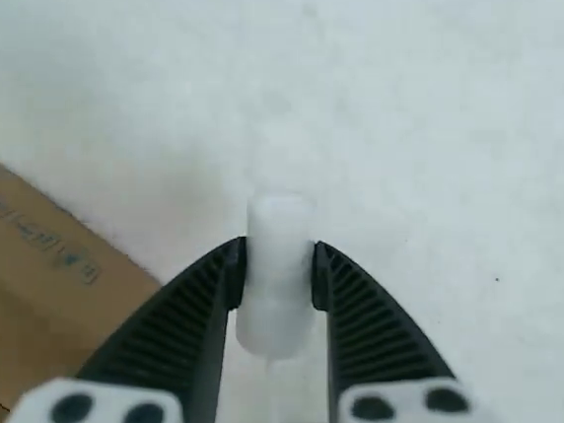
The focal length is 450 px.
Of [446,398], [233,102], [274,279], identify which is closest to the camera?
[446,398]

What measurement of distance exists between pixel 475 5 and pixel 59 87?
0.168 metres

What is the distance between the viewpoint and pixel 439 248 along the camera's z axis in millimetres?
202

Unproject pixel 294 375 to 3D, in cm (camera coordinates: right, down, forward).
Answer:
(0.7, 8.9, 24.6)

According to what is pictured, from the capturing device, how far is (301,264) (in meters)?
0.139

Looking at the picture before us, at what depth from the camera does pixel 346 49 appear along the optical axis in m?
0.171

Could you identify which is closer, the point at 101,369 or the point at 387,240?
the point at 101,369

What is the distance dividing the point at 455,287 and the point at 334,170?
0.080 meters

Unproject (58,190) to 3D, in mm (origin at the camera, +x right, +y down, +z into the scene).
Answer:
(-106, -10, 212)

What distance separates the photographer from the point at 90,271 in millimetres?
195

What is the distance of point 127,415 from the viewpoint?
0.074 m

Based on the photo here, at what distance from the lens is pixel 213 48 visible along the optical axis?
0.174 metres

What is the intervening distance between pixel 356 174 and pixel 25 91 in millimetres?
148

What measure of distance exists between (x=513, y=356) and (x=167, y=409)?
0.199 meters

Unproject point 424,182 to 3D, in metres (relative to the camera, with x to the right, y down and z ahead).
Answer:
(0.060, -0.012, 0.190)

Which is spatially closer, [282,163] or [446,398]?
[446,398]

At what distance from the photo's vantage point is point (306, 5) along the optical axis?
164mm

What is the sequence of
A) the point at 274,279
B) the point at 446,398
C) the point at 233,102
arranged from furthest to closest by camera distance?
the point at 233,102 → the point at 274,279 → the point at 446,398

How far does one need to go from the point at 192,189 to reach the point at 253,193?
0.091 ft

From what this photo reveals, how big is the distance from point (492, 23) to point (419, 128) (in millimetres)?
45

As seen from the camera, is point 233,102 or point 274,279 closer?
point 274,279

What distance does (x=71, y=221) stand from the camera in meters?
0.211

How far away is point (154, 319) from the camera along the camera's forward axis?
0.100 metres
